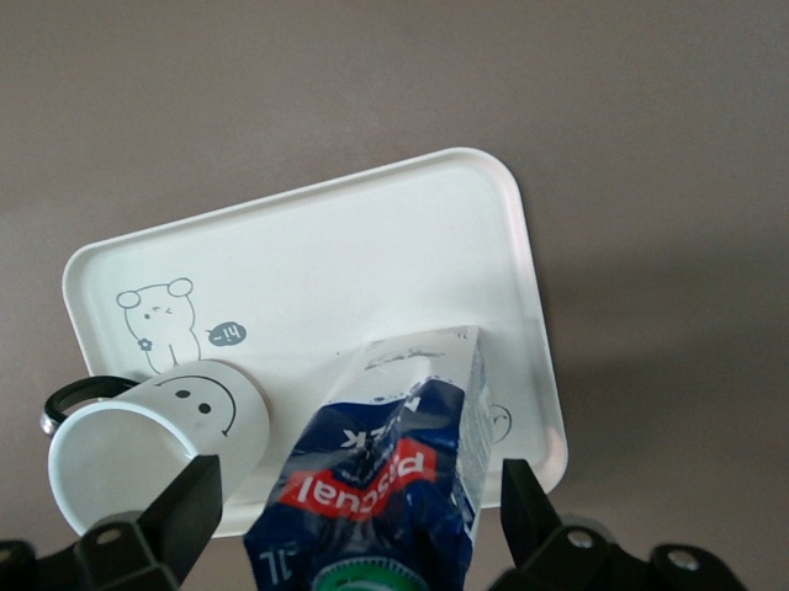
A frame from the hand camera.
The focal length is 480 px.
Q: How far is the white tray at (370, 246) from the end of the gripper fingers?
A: It's 15.9 cm.
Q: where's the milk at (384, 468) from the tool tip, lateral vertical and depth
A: The move is 0.7 cm right, 1.0 cm up and 1.9 cm back.
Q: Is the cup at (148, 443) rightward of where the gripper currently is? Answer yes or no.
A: No.
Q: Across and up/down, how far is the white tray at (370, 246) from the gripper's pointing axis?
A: In gripper coordinates, pointing the fingers straight at the white tray at (370, 246) calls for a shift of 0.5 cm left and 7.5 cm up.
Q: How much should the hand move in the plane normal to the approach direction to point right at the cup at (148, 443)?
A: In the gripper frame, pointing the fingers straight at the cup at (148, 443) calls for a shift of 15.4 cm left and 5.6 cm down.
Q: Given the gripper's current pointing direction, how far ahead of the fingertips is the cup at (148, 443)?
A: 14.8 cm forward.
